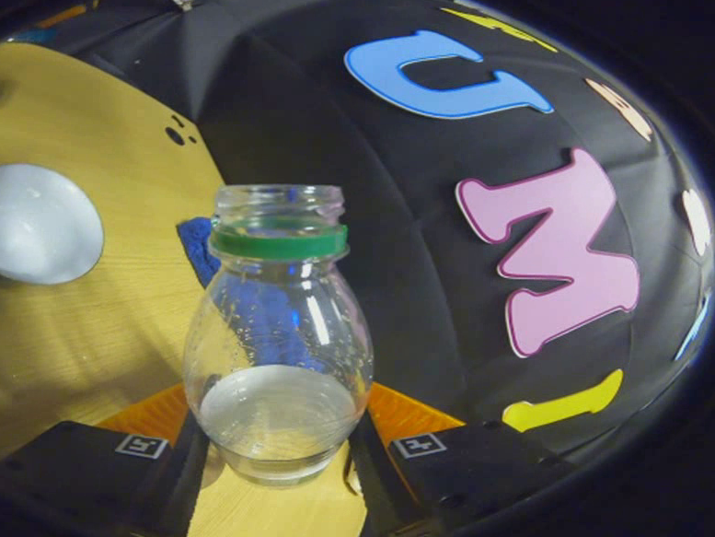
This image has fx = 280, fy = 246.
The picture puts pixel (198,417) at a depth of 7.5 cm.
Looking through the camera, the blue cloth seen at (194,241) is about 28.4 cm away.
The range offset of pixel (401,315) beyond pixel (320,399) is 41.8 cm.
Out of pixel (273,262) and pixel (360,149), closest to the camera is pixel (273,262).
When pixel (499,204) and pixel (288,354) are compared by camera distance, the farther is pixel (499,204).
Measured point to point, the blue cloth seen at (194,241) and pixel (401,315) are 36.9 cm apart.
